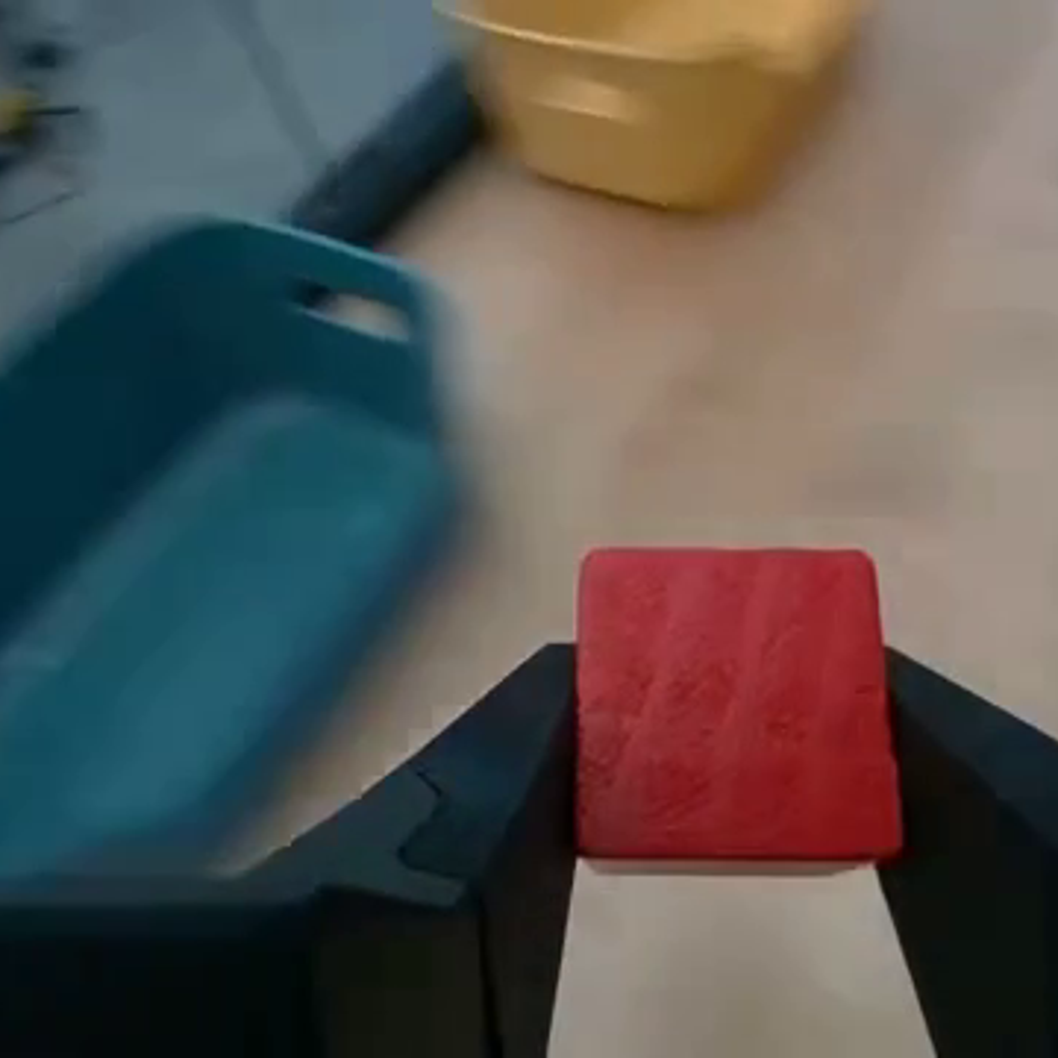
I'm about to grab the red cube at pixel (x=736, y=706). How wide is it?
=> 0.030 m
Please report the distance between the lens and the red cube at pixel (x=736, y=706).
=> 0.089 m
